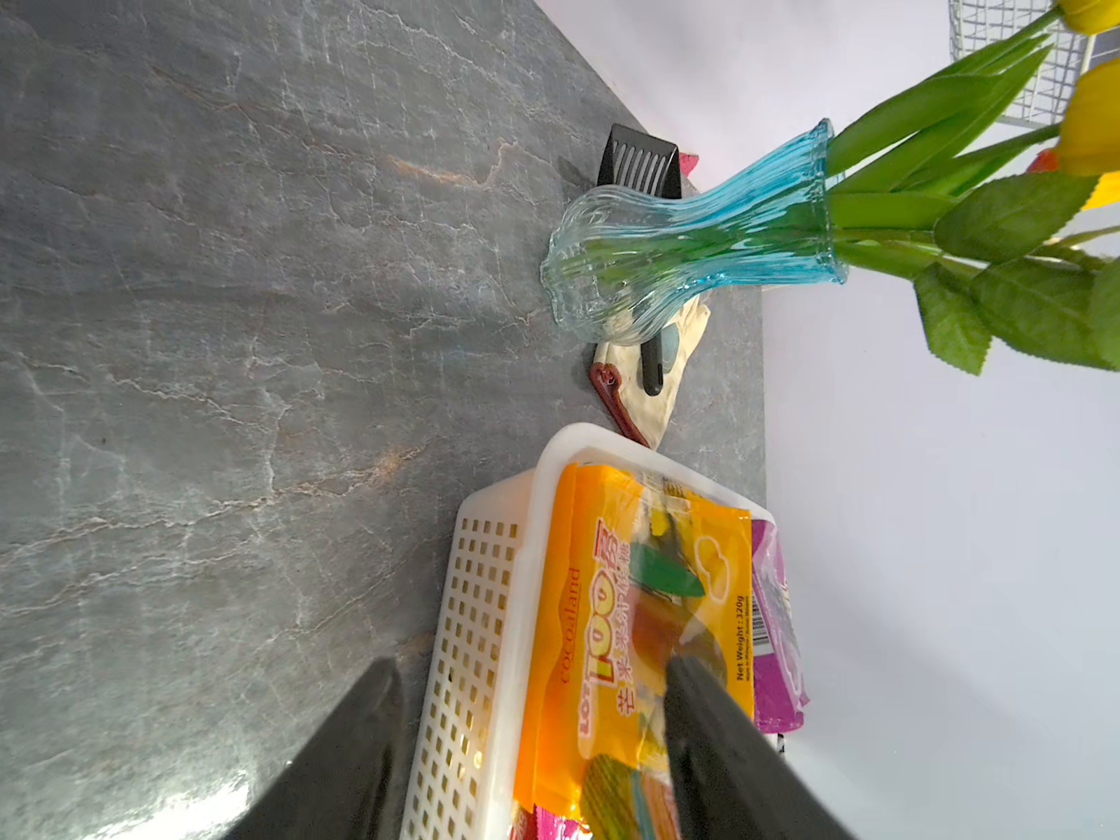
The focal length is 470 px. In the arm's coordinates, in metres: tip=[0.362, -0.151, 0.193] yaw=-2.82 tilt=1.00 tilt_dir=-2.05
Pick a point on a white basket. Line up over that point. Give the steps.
White basket: at (460, 792)
Where the gripper would land: (238, 579)
Gap right in the picture ≈ 0.075 m
Gap up in the picture ≈ -0.087 m
Picture right, in the arm's axes = (cos(yaw), sin(yaw)) = (cos(-2.82), sin(-2.82)) = (-0.949, -0.316)
Picture up, in the arm's axes = (-sin(yaw), cos(yaw)) = (0.316, -0.949)
Move = gap right × picture right + gap up × picture up = 0.075 × (-0.949, -0.316) + (-0.087) × (0.316, -0.949) = (-0.099, 0.059) m
Goal = tip + move = (0.362, -0.151) + (-0.099, 0.059) = (0.263, -0.092) m
Distance to move = √((-0.099)² + 0.059²) = 0.115 m
Lined up before moving (within 0.02 m)? 0.115 ≥ 0.02, so no
